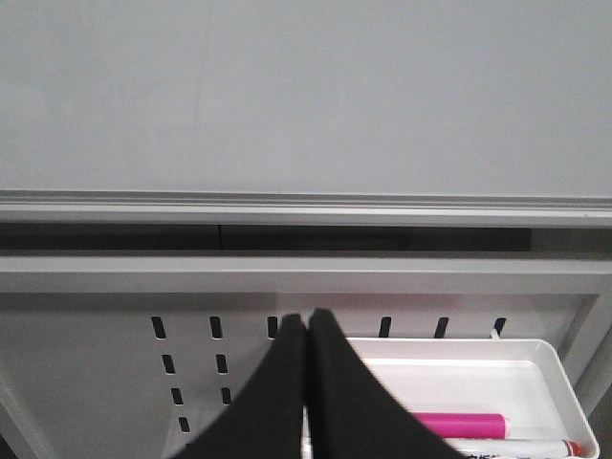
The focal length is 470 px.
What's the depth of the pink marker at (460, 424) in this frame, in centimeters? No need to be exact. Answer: Roughly 30 cm from the viewpoint.
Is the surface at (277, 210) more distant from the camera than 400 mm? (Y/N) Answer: N
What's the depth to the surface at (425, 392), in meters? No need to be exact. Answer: 0.32 m or so.
